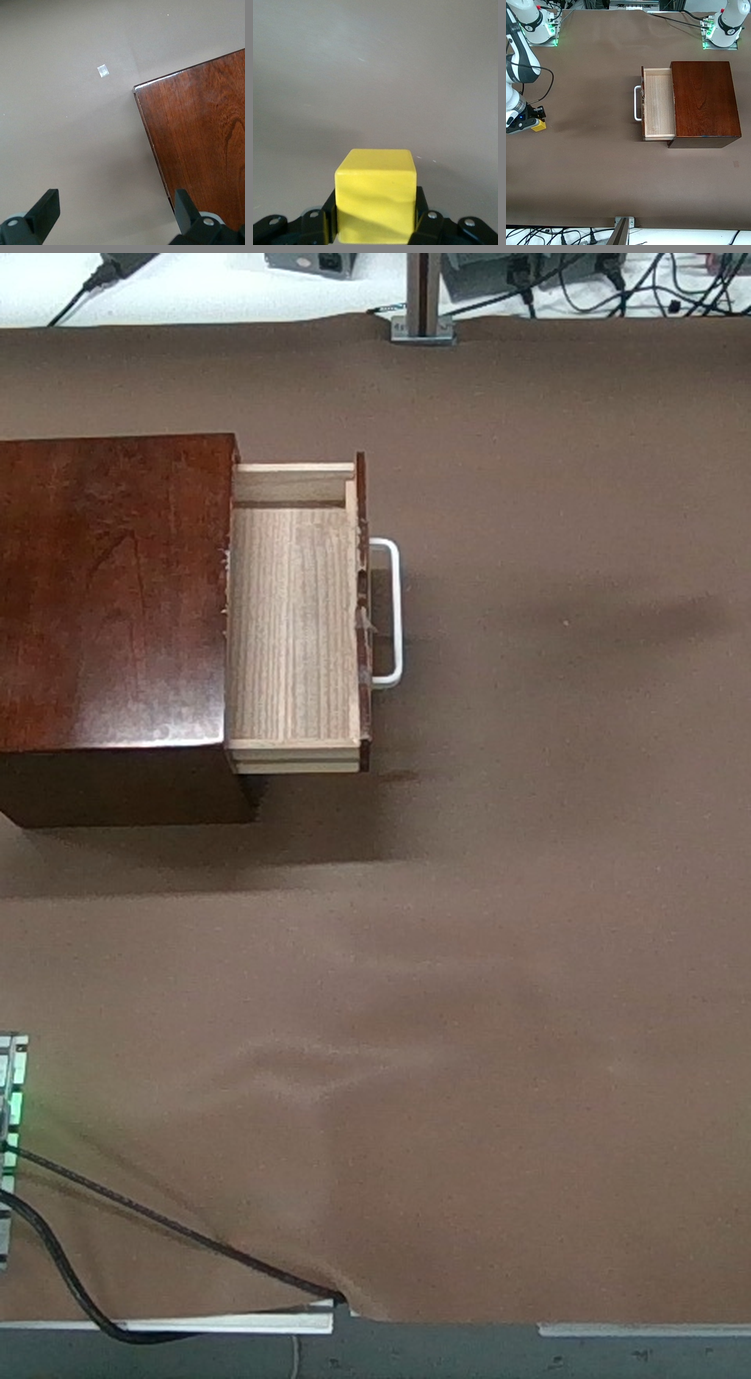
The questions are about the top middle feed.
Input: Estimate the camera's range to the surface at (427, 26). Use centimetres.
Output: 25.1 cm.
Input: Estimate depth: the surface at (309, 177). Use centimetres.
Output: 29.4 cm, roughly.
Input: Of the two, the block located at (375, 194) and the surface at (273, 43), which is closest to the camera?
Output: The block located at (375, 194), it seems.
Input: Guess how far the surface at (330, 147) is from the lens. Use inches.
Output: About 11.2 in from the camera.
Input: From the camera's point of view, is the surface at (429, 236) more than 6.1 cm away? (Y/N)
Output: Y
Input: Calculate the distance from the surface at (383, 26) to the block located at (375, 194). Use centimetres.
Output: Roughly 21.4 cm.
